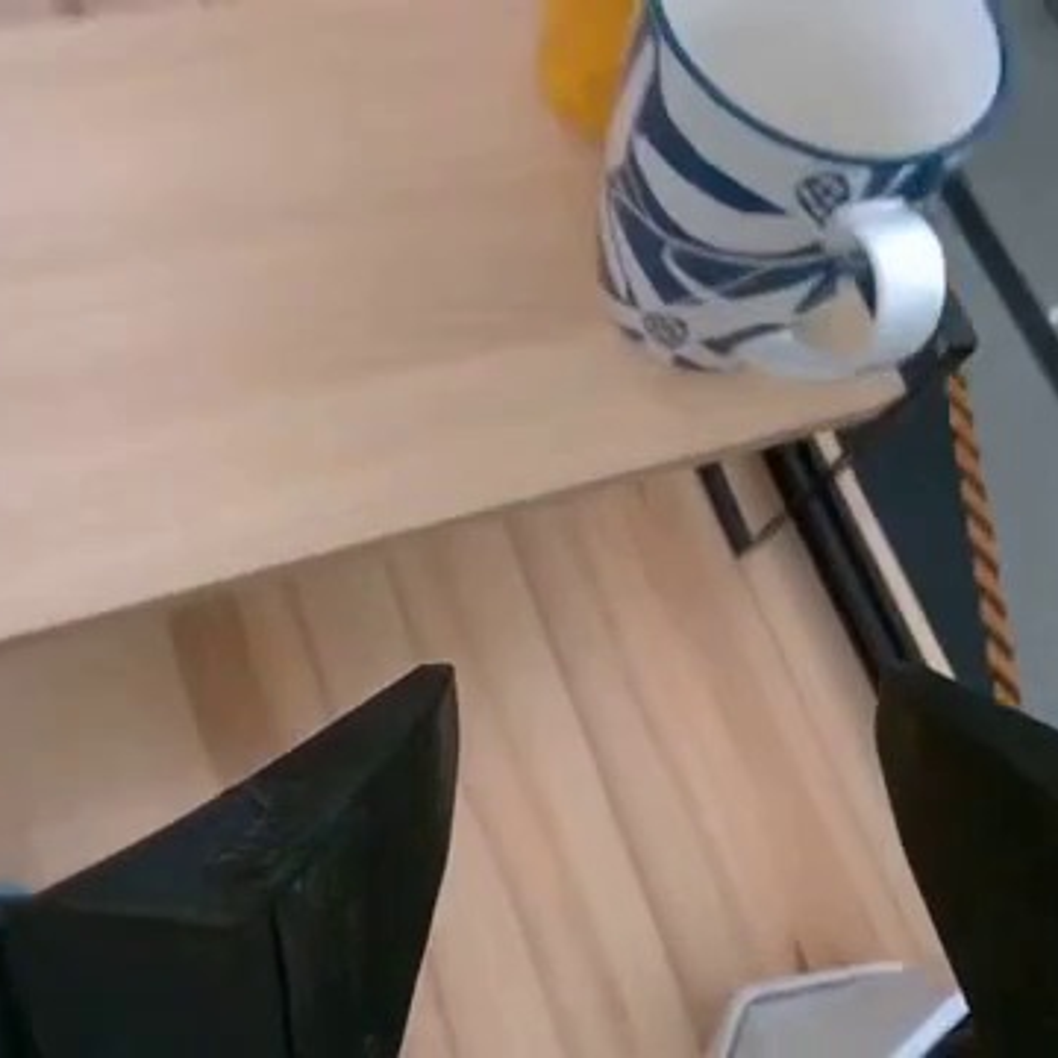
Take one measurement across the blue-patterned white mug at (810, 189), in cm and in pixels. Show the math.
Actual span ≈ 8.3 cm
Opposite edges: (606, 189), (938, 189)
Span in pixels = 938 − 606 = 332 px
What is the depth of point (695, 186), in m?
0.22
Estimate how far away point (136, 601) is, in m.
0.25
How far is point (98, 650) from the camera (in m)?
0.38
